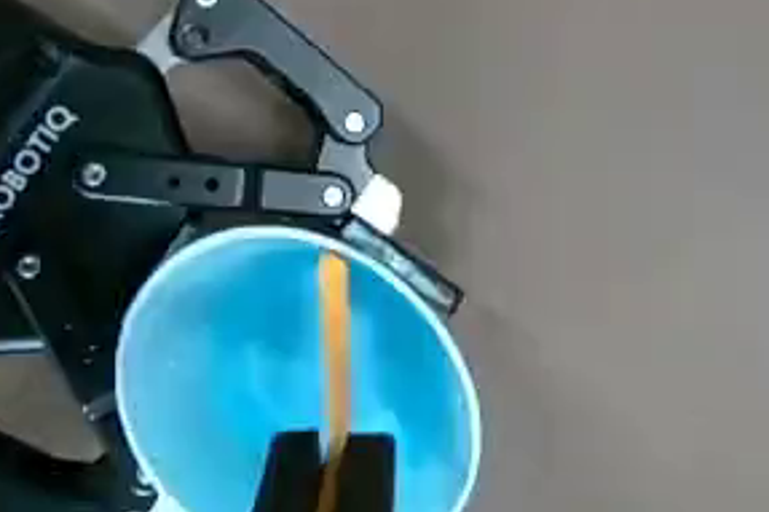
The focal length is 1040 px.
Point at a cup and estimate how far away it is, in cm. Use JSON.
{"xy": [218, 363], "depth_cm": 26.1}
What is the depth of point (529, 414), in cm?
30.5
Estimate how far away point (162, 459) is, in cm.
22.6
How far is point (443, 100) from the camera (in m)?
0.31
